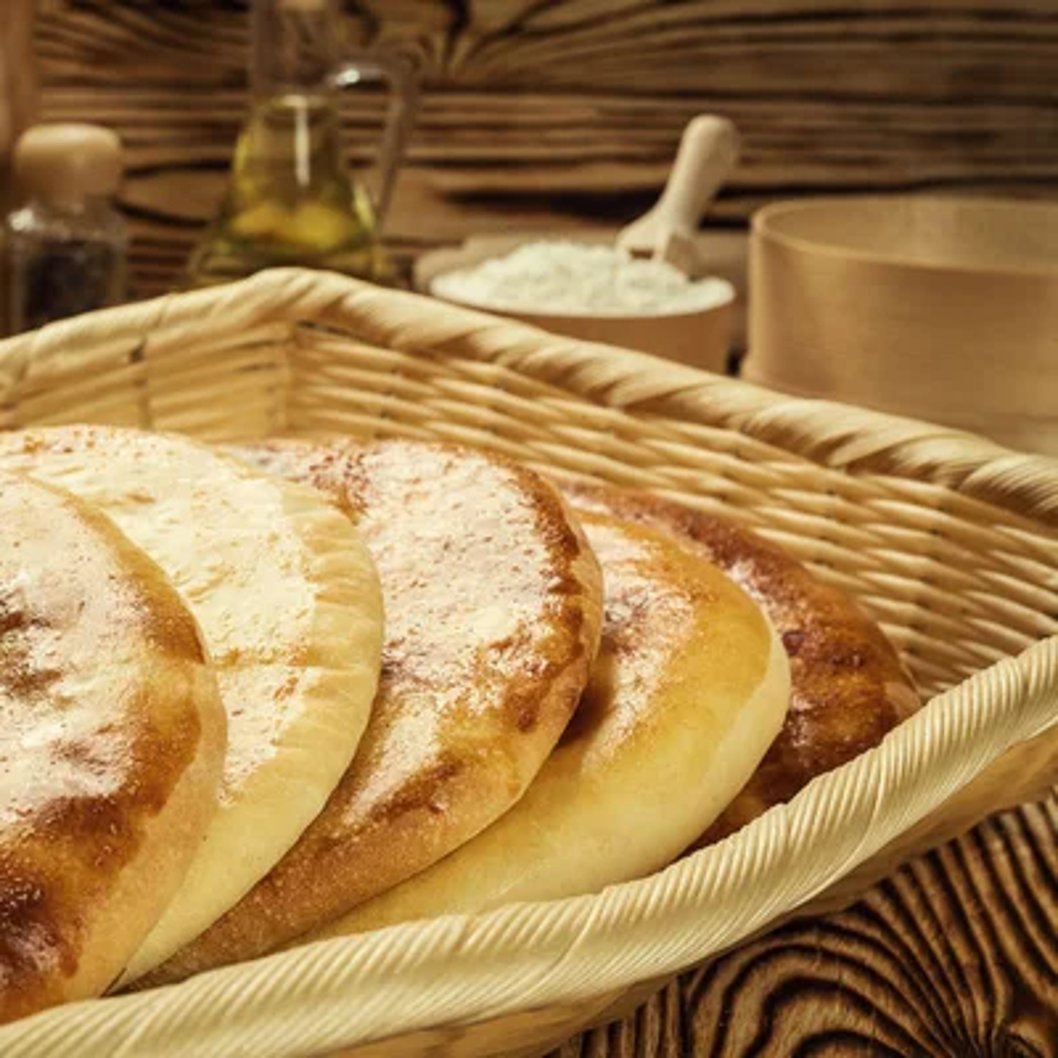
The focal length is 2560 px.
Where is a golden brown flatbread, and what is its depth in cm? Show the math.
Location: (244, 612)
Opposite edges: (133, 432), (318, 813)
Apparent size = √((318 - 133)² + (813 - 432)²) = 424 px
Actual size ≈ 12.7 cm
Depth = focal length · actual size / apparent size = 2560 · 12.7 / 424 = 76.7 cm
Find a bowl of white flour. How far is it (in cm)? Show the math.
Location: (591, 297)
Opposite edges: (424, 263), (731, 324)
Apparent size = √((731 - 424)² + (324 - 263)²) = 313 px
Actual size ≈ 13.3 cm
Depth = focal length · actual size / apparent size = 2560 · 13.3 / 313 = 108.8 cm
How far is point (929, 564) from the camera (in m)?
0.883
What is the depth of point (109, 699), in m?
0.708
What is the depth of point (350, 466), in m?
0.873
